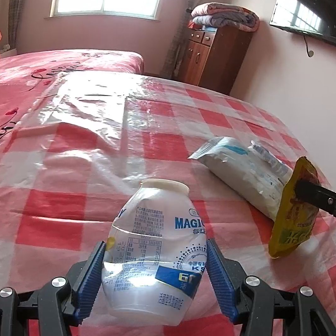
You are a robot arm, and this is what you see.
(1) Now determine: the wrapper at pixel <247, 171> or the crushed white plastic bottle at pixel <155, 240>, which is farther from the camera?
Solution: The wrapper.
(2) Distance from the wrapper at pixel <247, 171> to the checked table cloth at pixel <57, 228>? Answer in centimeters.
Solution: 20.3 cm.
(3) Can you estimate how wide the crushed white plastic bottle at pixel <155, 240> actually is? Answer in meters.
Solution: 0.060 m.
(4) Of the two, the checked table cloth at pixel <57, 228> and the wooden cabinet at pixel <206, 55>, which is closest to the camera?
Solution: The checked table cloth.
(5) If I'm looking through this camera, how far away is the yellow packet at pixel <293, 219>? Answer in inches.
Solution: 6.0 in.
